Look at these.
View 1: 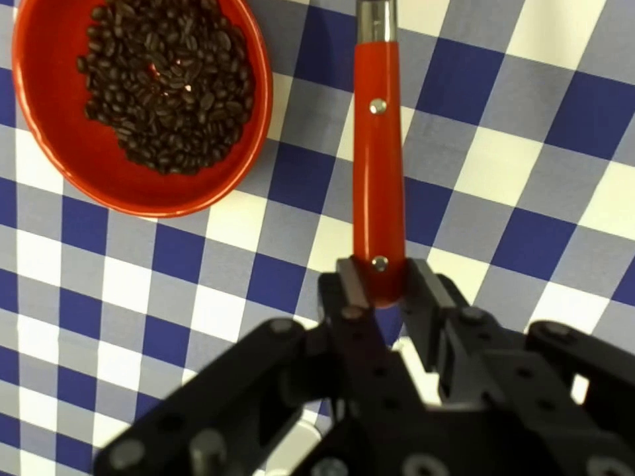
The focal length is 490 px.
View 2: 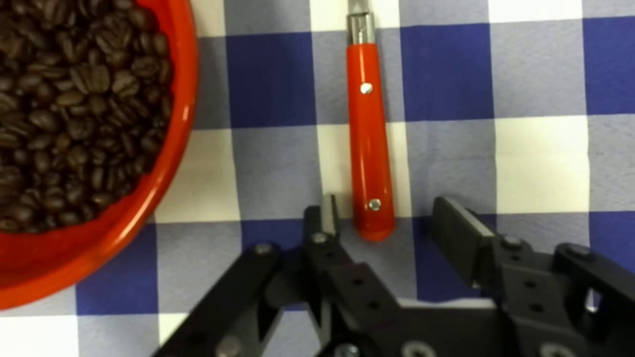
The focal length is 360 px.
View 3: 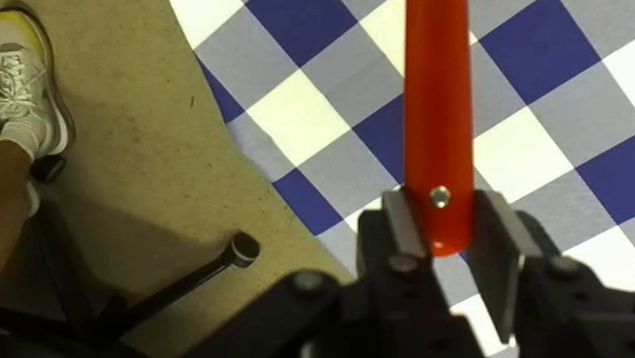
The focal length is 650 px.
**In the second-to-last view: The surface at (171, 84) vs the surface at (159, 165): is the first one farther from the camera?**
Yes

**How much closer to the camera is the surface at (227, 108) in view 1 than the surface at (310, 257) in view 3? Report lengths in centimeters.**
106.8 centimeters

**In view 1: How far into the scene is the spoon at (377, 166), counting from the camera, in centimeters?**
16.6 centimeters

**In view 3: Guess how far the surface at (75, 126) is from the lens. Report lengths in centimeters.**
134.7 centimeters

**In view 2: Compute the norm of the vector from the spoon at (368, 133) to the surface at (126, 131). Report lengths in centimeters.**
10.4 centimeters

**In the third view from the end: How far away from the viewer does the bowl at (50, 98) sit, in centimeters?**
30.5 centimeters

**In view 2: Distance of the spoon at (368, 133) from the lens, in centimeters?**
15.6 centimeters

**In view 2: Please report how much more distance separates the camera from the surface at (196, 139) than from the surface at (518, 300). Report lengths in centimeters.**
8.0 centimeters

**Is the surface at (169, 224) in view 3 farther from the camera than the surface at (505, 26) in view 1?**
Yes

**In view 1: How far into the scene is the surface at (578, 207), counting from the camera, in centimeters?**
31.9 centimeters

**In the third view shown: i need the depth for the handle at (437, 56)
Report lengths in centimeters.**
16.3 centimeters

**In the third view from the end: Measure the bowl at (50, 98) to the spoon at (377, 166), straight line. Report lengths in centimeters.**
24.7 centimeters

